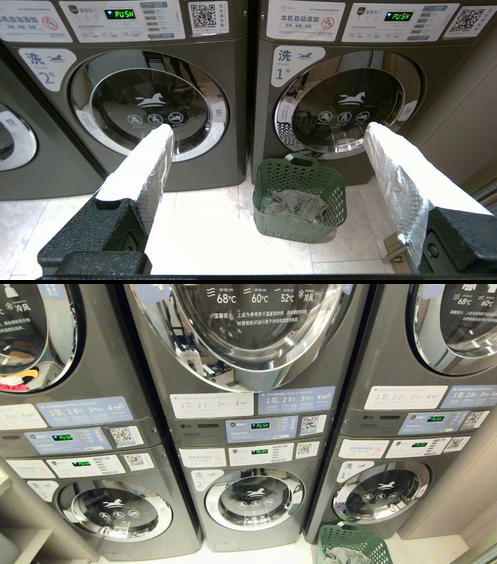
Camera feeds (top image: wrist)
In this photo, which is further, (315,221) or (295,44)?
(315,221)

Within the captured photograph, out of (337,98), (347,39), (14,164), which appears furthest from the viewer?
(14,164)

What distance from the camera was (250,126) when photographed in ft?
3.723

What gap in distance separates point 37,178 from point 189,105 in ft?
2.823

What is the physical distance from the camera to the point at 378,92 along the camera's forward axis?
0.900m

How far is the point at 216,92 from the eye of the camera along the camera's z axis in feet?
2.884

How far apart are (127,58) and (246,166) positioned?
2.891 ft

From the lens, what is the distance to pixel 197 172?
4.055ft

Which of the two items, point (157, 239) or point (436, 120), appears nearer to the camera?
point (436, 120)

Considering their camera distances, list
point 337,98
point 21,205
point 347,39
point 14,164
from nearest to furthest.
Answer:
point 347,39 < point 337,98 < point 14,164 < point 21,205

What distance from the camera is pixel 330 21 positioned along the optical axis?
0.668 m

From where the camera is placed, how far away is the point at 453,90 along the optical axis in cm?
90.8

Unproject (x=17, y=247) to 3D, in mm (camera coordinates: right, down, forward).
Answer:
(-1076, 503, 1179)

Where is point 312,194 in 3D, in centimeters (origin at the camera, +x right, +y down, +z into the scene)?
(32.0, 26.9, 126.4)

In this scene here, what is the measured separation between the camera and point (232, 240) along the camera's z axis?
1.215 m

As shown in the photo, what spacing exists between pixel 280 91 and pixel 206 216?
77.2cm

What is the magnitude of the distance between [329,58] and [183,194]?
39.63 inches

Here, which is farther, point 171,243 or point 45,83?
point 171,243

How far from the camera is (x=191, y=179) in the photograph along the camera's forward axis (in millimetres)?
1282

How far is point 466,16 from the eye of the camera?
26.77 inches

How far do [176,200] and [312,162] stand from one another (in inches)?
28.94

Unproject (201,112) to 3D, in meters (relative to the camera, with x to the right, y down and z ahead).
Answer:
(-0.179, -0.102, 0.956)

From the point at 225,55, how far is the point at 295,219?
0.702m
